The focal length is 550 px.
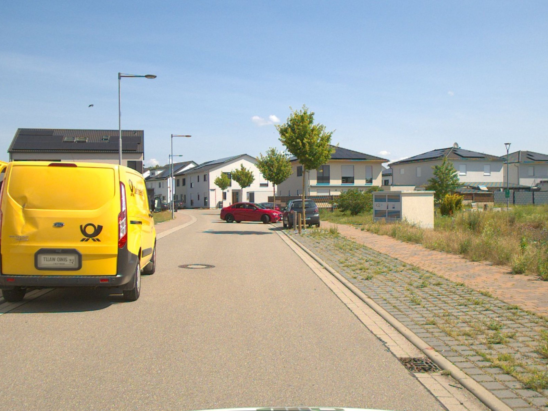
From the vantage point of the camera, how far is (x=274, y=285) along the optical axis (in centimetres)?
1014

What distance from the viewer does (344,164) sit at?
6649 centimetres

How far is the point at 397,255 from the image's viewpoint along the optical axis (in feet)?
47.4

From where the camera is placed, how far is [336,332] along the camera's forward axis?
657 cm

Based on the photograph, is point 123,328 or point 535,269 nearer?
point 123,328

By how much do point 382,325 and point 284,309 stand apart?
4.84 feet

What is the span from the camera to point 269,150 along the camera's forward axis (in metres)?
44.5

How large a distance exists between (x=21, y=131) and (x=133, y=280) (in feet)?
200

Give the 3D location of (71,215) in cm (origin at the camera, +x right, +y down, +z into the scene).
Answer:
(-275, 13, 750)

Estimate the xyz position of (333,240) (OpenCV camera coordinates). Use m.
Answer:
(2.17, 1.21, 20.35)

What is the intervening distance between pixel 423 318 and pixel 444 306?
2.79 feet

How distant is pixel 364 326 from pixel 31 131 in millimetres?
63075

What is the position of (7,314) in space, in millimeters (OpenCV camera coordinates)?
(-3595, 1399, 7448)

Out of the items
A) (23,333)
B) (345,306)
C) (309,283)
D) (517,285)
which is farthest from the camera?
(309,283)

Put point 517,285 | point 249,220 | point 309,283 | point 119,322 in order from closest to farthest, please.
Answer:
point 119,322 → point 517,285 → point 309,283 → point 249,220

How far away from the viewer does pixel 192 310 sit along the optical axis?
7.86 m

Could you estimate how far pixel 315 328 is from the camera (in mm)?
6812

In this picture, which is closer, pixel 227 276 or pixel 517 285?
pixel 517 285

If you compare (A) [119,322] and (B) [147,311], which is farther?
(B) [147,311]

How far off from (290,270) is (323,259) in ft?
6.58

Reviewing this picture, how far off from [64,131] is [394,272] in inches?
2326

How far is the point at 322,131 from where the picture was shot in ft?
81.8

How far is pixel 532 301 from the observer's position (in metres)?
7.98
